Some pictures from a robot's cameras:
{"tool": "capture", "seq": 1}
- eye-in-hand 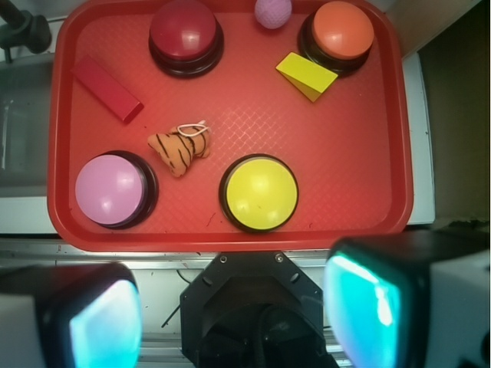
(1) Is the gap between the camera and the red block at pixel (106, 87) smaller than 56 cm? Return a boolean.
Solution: True
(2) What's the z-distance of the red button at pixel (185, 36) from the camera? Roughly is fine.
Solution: In camera coordinates, the red button at pixel (185, 36) has a depth of 26 cm.
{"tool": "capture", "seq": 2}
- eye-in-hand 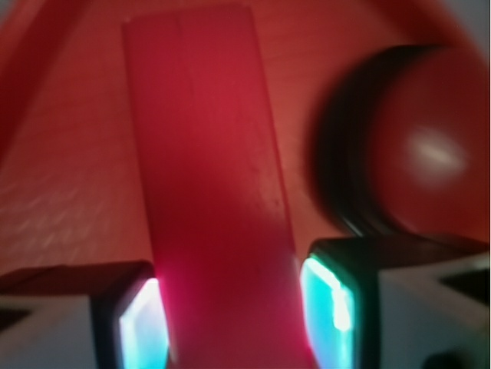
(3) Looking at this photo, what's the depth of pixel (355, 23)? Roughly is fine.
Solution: The distance between the camera and pixel (355, 23) comes out to 10 cm.
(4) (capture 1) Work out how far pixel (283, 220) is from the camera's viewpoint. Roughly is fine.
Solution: Looking through the camera, pixel (283, 220) is about 25 cm away.
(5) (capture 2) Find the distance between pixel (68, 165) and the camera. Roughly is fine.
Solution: The z-distance from the camera to pixel (68, 165) is 9 cm.
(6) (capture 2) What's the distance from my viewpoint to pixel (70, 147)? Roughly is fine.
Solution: From the lens, pixel (70, 147) is about 9 cm away.
